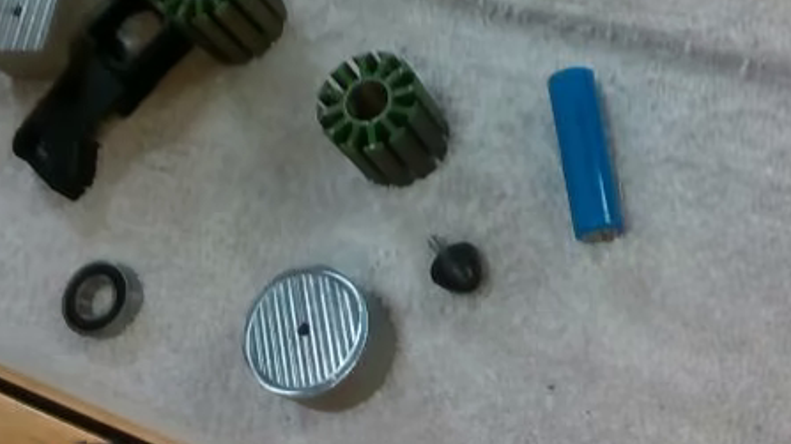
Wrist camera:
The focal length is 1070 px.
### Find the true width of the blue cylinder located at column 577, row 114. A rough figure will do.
approx. 2 cm

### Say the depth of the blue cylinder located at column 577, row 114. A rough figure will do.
approx. 40 cm

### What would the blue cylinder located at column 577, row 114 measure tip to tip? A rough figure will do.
approx. 7 cm

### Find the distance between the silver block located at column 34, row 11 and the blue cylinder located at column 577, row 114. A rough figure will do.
approx. 24 cm

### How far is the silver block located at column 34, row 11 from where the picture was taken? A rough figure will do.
approx. 47 cm

